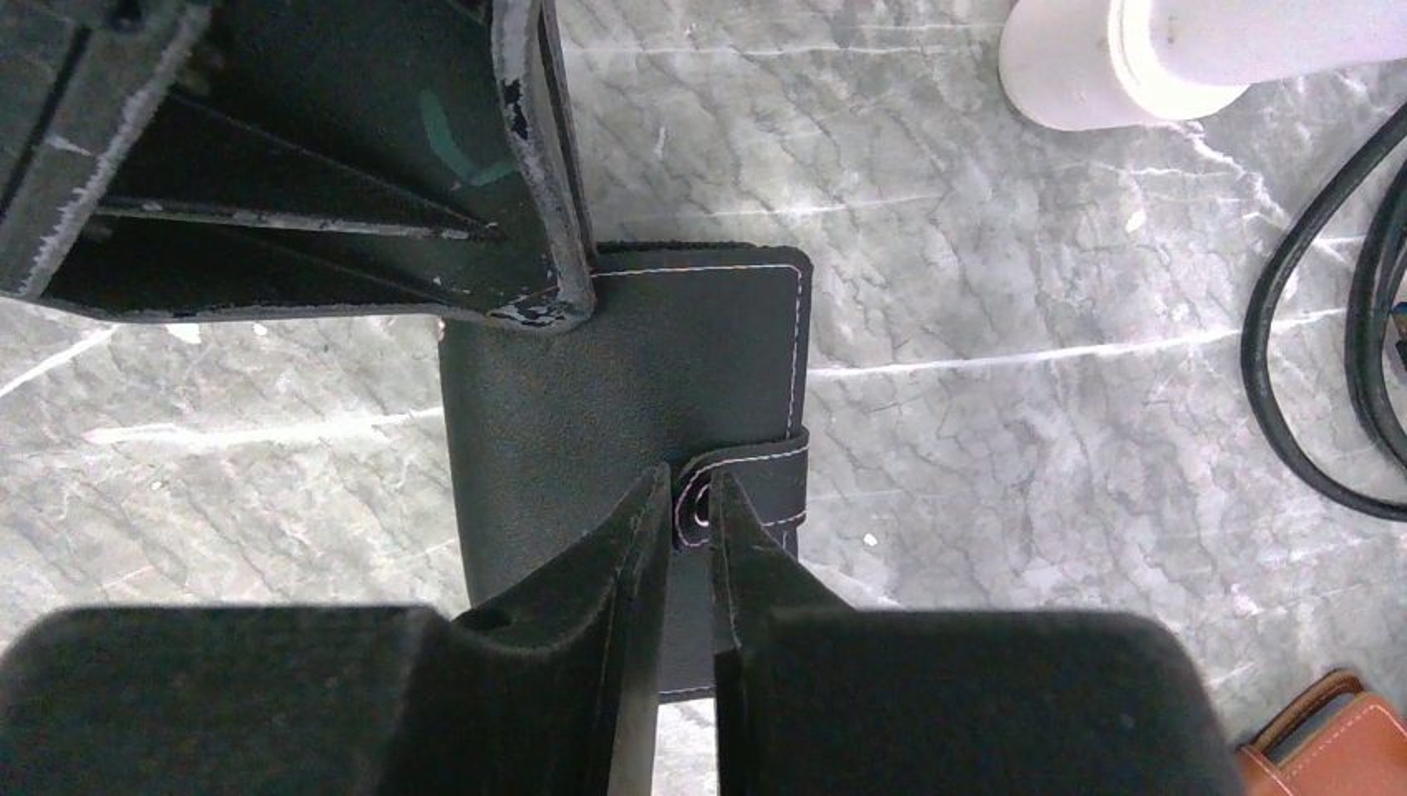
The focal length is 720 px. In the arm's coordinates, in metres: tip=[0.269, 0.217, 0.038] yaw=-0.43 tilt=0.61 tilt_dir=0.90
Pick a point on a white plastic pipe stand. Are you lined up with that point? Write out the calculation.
White plastic pipe stand: at (1110, 62)
Spot straight below the gripper: (673, 435)
Error right in the picture ≈ 0.072 m
Error up in the picture ≈ 0.080 m
Picture right, in the arm's axes = (cos(yaw), sin(yaw)) = (cos(-0.43), sin(-0.43)) = (0.909, -0.417)
Picture up, in the arm's axes = (-sin(yaw), cos(yaw)) = (0.417, 0.909)
Move = error right × picture right + error up × picture up = 0.072 × (0.909, -0.417) + 0.080 × (0.417, 0.909) = (0.099, 0.043) m
Goal = tip + move = (0.269, 0.217) + (0.099, 0.043) = (0.368, 0.260) m
Length of the move = √(0.099² + 0.043²) = 0.108 m
Lined up (within 0.02 m)? 0.108 ≥ 0.02, so no
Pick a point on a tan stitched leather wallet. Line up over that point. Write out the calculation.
Tan stitched leather wallet: at (1331, 747)
Spot straight below the gripper: (673, 435)
Error right in the picture ≈ 0.211 m
Error up in the picture ≈ -0.114 m
Picture right, in the arm's axes = (cos(yaw), sin(yaw)) = (cos(-0.43), sin(-0.43)) = (0.909, -0.417)
Picture up, in the arm's axes = (-sin(yaw), cos(yaw)) = (0.417, 0.909)
Move = error right × picture right + error up × picture up = 0.211 × (0.909, -0.417) + (-0.114) × (0.417, 0.909) = (0.144, -0.192) m
Goal = tip + move = (0.269, 0.217) + (0.144, -0.192) = (0.413, 0.025) m
Length of the move = √(0.144² + (-0.192)²) = 0.240 m
Lined up already (within 0.02 m)? 0.240 ≥ 0.02, so no
